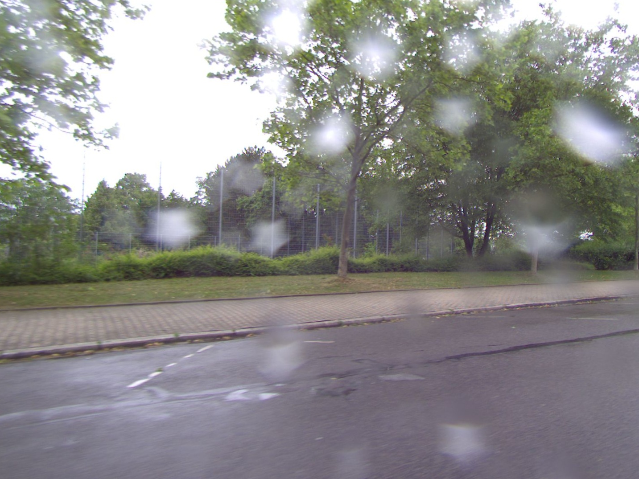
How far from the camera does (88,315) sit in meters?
8.42

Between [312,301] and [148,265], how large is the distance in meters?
6.69

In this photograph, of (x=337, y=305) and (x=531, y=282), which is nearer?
(x=337, y=305)

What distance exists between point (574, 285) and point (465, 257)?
6649 millimetres

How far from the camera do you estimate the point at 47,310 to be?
8795mm

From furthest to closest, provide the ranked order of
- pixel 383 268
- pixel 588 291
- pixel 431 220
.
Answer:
pixel 431 220 > pixel 383 268 > pixel 588 291

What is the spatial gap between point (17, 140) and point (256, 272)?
24.7ft

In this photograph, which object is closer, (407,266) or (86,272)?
(86,272)

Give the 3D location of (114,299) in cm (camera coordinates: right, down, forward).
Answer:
(-450, 127, 1010)

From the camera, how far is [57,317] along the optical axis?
825cm

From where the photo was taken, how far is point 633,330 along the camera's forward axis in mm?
7492

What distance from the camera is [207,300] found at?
1057 cm

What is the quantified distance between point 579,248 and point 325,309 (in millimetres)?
31553

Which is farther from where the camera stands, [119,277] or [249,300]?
[119,277]

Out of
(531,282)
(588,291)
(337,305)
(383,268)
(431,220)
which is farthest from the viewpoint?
(431,220)

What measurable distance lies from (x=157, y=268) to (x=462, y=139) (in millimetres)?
10178

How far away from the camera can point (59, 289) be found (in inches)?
419

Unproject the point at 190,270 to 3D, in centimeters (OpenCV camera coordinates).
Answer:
(-433, 101, 1521)

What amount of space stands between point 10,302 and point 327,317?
628cm

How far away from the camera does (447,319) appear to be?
354 inches

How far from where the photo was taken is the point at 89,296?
10137mm

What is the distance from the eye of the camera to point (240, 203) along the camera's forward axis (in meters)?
47.9

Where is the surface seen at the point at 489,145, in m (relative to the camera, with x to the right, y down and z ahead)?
(8.06, -4.28, 20.22)
